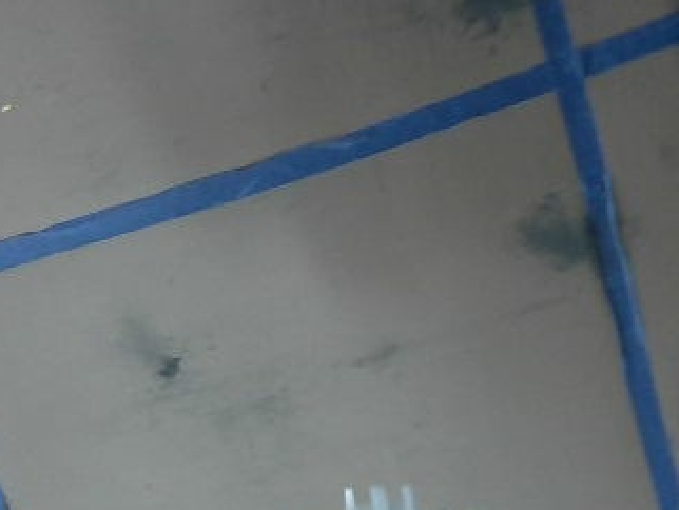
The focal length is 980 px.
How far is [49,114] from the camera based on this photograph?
33.4cm

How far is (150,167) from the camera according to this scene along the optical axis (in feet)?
1.11

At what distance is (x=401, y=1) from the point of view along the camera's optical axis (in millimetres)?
334

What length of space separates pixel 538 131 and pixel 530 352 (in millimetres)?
81

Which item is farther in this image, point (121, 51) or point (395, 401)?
point (395, 401)

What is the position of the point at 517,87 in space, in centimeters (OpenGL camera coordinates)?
(6.2, 5.8, -34.1)

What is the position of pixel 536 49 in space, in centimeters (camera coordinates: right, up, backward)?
(6.8, 7.1, -33.9)

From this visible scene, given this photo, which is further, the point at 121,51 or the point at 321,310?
the point at 321,310

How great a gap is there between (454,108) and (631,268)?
0.09 m

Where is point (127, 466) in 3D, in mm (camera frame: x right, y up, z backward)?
(-79, -79, -360)

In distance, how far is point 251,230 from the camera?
0.34m

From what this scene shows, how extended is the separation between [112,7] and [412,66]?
10.3 cm

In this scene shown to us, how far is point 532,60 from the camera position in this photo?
340 mm

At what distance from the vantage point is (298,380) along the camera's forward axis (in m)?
0.36

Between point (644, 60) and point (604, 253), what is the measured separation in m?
0.07

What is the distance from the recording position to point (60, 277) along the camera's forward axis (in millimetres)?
345

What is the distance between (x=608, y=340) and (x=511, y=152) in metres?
0.08

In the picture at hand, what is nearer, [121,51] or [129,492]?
[121,51]

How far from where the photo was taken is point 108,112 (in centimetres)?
33.5

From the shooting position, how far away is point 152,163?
13.34 inches
